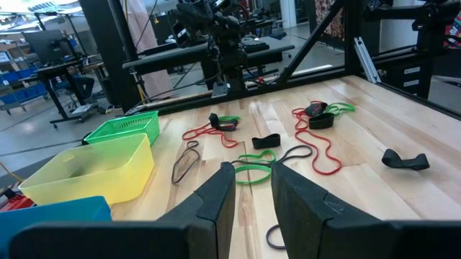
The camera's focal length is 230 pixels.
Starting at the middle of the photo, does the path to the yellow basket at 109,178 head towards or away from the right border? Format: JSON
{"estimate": "away from"}
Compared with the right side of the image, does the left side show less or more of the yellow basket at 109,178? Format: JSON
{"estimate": "more"}
